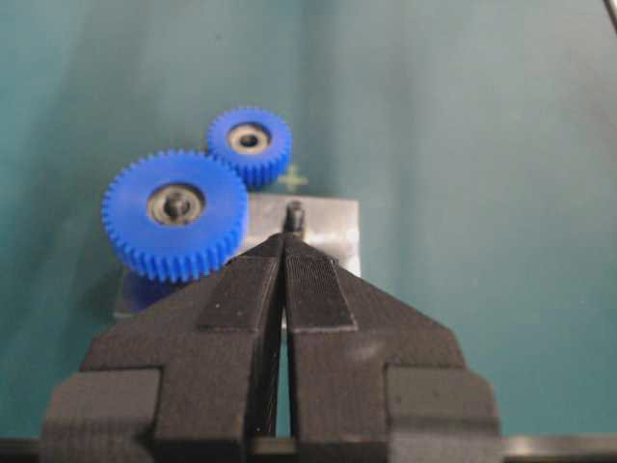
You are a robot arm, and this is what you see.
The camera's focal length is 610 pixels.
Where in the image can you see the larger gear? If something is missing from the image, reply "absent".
(x=175, y=213)
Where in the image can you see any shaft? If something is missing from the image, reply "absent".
(x=296, y=217)
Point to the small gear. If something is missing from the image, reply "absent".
(x=249, y=142)
